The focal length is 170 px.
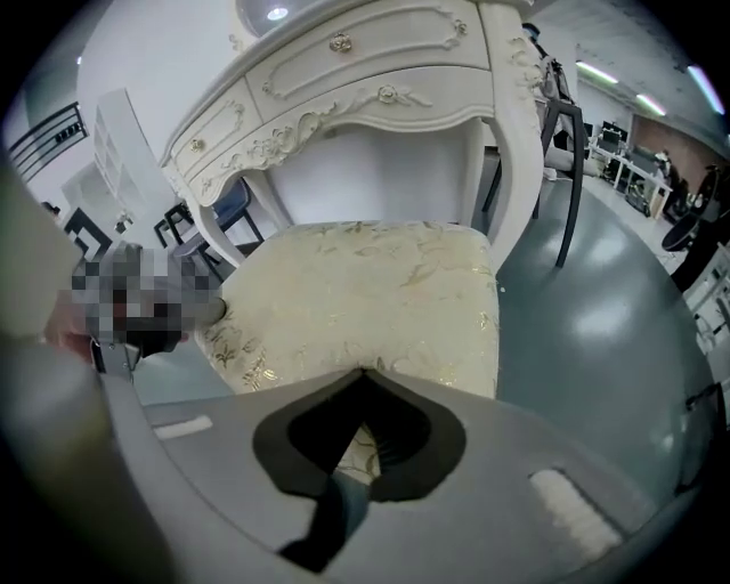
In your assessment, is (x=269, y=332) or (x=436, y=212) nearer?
(x=269, y=332)

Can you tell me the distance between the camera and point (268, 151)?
268 millimetres

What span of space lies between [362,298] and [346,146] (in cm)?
72.3

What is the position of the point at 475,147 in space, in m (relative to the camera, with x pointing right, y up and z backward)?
(0.348, 0.446, -0.404)

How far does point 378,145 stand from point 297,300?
2.282 feet

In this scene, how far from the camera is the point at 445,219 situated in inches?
28.69

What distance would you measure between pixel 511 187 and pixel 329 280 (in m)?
0.330

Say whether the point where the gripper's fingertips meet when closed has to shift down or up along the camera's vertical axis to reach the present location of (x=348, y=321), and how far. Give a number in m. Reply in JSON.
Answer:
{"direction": "up", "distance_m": 0.027}

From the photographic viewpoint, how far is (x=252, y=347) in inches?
5.38

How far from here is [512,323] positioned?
48.2 centimetres

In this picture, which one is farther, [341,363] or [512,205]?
[512,205]

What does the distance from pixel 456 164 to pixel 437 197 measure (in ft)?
0.523

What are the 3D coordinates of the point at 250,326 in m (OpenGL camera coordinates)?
(-0.112, -0.038, -0.148)

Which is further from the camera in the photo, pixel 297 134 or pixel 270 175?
pixel 270 175

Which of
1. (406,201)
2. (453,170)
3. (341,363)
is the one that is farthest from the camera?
(406,201)

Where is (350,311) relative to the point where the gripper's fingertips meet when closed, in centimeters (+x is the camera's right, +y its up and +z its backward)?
(-0.5, 3.4, -2.9)

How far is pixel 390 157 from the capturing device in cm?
58.1

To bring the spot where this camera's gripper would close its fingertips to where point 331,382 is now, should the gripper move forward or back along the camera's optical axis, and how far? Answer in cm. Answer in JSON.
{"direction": "back", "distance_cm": 2.1}

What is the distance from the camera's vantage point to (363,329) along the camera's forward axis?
0.416 ft

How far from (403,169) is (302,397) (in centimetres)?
77.1

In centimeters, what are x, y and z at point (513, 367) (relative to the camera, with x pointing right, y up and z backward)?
(45.8, -24.8, -40.8)

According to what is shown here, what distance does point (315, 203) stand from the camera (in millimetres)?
811

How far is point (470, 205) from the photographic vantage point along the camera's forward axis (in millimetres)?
555

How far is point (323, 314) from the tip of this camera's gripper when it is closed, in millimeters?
53

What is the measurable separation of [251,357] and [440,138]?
78.5 cm

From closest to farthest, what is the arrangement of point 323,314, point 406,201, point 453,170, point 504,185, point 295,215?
point 323,314 < point 504,185 < point 453,170 < point 406,201 < point 295,215

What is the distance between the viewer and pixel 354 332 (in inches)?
4.99
